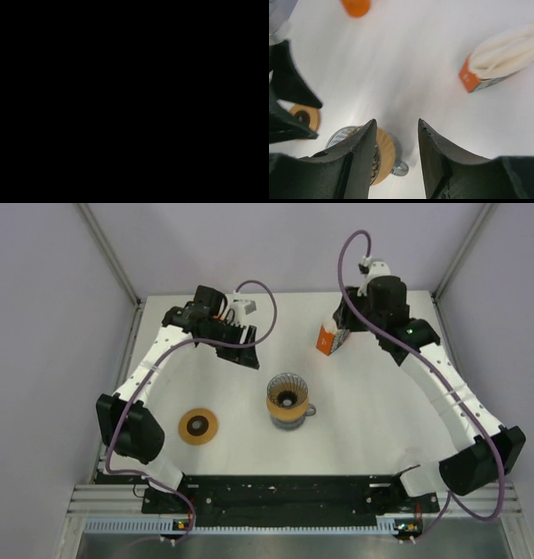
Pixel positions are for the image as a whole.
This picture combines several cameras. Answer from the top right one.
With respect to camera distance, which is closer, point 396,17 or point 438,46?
point 438,46

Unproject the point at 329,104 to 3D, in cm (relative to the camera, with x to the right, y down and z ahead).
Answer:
(-22.0, 1.0, 49.2)

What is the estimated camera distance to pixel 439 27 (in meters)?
0.449

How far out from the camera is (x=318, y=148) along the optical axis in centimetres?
47.4

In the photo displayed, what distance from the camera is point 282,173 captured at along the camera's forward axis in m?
0.032

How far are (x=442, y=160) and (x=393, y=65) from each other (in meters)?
0.417

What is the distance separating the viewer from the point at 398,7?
19.43 inches

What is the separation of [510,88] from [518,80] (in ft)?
0.086

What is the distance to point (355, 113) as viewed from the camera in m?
0.465

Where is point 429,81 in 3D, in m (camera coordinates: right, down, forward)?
(0.073, -0.052, 0.431)

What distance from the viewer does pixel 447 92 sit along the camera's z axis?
0.414m

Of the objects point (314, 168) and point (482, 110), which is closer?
point (314, 168)

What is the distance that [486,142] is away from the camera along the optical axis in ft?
1.221

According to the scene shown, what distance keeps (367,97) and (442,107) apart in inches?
8.26

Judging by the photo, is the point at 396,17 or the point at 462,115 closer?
the point at 462,115

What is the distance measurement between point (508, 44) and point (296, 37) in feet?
2.122

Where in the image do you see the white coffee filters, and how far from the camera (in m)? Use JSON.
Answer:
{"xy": [503, 51], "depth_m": 0.270}

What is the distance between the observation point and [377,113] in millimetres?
449
